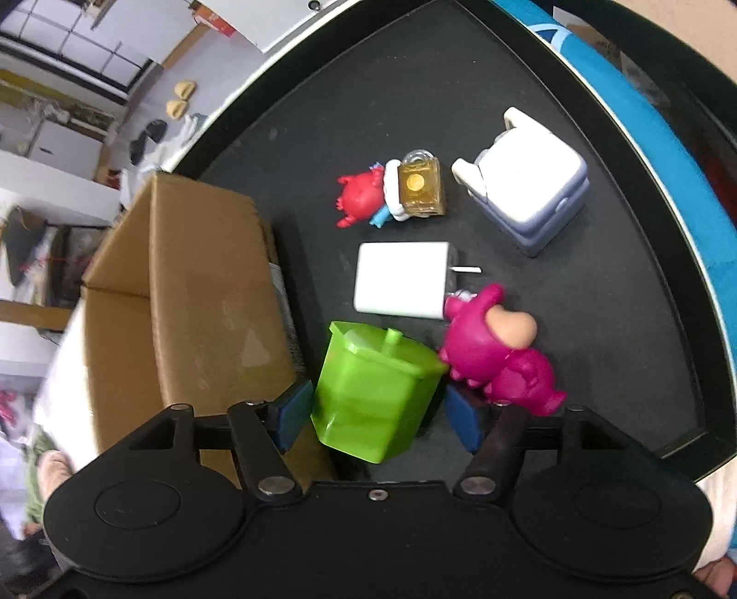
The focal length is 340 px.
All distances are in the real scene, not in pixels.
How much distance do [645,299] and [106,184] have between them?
2252 millimetres

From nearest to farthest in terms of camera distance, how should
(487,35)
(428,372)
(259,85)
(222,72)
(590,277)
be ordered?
(428,372) → (590,277) → (487,35) → (259,85) → (222,72)

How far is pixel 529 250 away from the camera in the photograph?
0.144 metres

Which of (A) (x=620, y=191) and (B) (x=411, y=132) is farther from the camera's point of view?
(B) (x=411, y=132)

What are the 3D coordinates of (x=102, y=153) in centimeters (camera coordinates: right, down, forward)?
(-224.0, -122.8, 191.6)

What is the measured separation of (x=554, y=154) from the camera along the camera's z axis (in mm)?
113

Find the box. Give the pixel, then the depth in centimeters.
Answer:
(206, 286), 15.9 centimeters

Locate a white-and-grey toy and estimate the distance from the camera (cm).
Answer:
(530, 189), 11.7 cm

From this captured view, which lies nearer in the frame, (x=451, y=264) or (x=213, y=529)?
(x=213, y=529)

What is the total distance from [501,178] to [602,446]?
102 millimetres

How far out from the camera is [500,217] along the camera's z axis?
13.3 cm

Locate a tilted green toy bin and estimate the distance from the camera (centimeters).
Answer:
(373, 392), 12.0 centimeters

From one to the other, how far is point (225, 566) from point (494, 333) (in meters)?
0.115

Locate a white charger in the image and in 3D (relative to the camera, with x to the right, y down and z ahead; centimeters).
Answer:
(404, 278), at (1.3, -1.2, 16.5)

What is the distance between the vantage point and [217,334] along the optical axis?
6.03 inches

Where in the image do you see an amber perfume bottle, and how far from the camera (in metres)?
[421, 189], 0.163 metres

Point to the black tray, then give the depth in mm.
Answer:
(598, 276), 140 mm

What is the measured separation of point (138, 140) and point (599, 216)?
2204 millimetres

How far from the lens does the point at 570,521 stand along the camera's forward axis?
4.2cm

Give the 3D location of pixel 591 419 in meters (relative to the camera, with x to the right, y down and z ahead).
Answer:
(0.058, 0.031, 0.076)

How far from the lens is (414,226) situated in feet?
0.613

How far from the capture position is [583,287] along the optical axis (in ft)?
0.469

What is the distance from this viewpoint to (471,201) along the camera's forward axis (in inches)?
6.79
